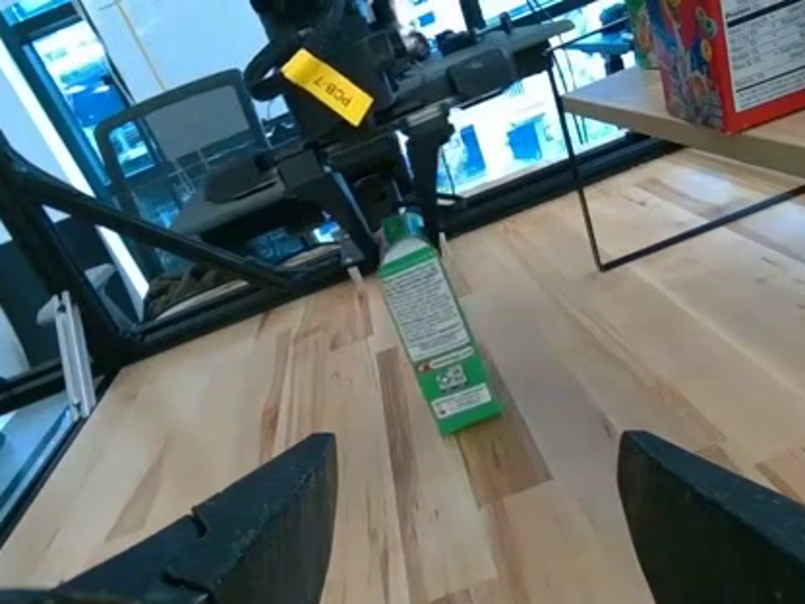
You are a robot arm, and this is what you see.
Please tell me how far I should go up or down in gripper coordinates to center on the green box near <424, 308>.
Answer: 5 centimetres down.
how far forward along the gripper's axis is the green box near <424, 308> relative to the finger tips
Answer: 25 centimetres.
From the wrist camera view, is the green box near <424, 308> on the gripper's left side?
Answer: Yes.
